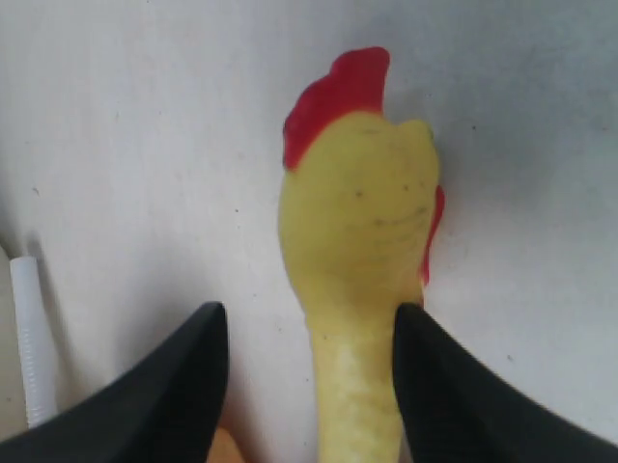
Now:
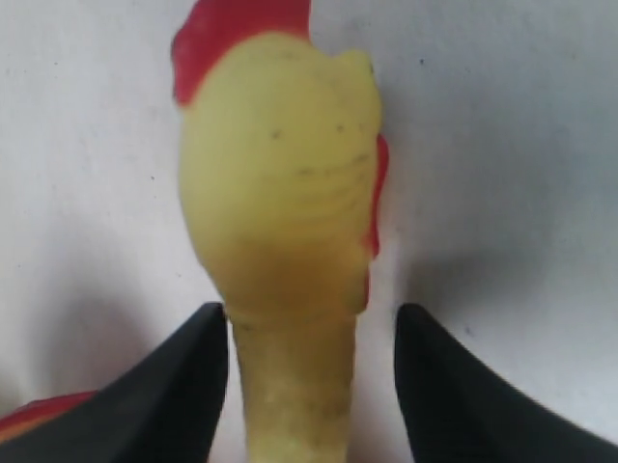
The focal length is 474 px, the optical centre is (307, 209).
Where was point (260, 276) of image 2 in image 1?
[340, 301]
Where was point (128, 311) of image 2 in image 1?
hidden
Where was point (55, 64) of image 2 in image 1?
[160, 112]
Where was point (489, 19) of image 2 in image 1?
[532, 96]
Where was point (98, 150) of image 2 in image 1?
[192, 185]
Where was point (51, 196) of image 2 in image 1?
[149, 220]
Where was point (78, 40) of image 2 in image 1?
[181, 94]
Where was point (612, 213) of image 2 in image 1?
out of view
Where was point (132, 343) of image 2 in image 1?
hidden
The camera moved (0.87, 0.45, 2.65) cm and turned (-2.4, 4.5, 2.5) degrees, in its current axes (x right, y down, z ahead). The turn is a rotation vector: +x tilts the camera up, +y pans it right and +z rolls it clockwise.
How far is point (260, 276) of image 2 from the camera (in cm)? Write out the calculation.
In image 1: (340, 301)
Lens distortion: small
With the camera's turn undone = (340, 301) rotated by (2.4, -4.5, -2.5) degrees = (306, 280)
Parallax in x = 306 − 260 = 46 px
Pixels from centre = 306 − 307 = -1 px
Depth = (focal length × move right − pixels from centre × move ahead) ÷ parallax = (474 × 0.87 − (-1) × 2.65) ÷ 46 = (412.38 − (-2.65)) ÷ 46 = 415.03 ÷ 46 = 9.0 cm
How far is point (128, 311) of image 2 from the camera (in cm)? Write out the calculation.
In image 1: hidden, so can't triangulate
Depth ≈ 16.7 cm
